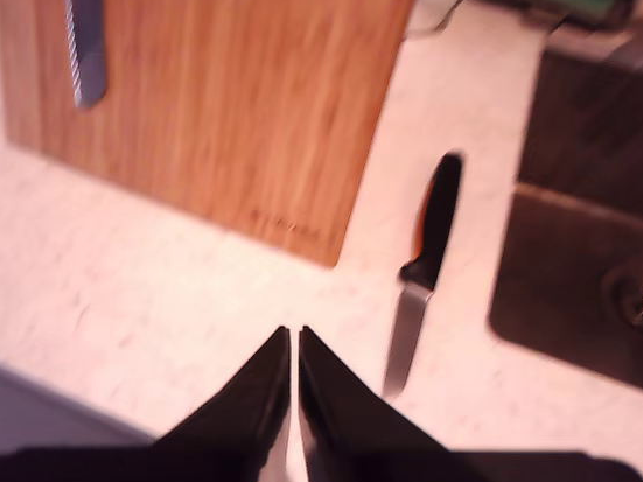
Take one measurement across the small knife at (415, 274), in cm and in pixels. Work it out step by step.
Real size ~ 2.4 cm
Edge pixels: (400, 269), (437, 281)
Apparent size = sqrt((437 - 400)**2 + (281 - 269)**2) = 39 px
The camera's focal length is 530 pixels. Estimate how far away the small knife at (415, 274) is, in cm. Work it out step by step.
Depth = focal length * real size / apparent size = 530 * 2.4 / 39 = 32.6 cm
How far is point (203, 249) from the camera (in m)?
0.364
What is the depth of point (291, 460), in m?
0.278
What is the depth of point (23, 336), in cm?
31.7
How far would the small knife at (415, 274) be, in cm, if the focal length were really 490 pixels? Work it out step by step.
Depth = focal length * real size / apparent size = 490 * 2.4 / 39 = 30.2 cm
